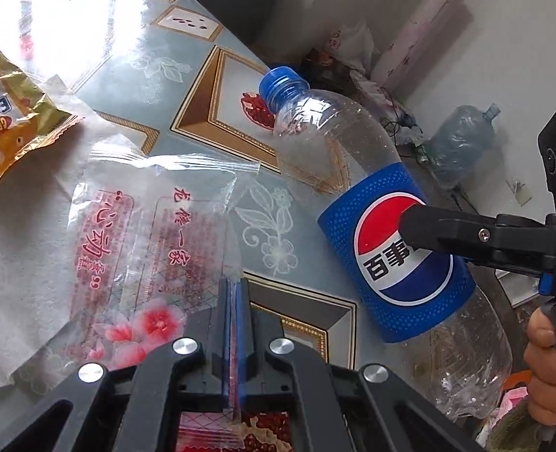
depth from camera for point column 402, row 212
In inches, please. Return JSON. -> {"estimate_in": 5.4}
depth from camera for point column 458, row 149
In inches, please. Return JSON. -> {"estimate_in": 46.5}
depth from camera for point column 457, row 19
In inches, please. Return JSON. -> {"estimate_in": 41.0}
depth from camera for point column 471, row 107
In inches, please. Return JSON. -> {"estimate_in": 44.5}
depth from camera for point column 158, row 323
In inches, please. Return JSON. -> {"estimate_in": 4.5}
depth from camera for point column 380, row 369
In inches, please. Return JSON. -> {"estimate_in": 2.8}
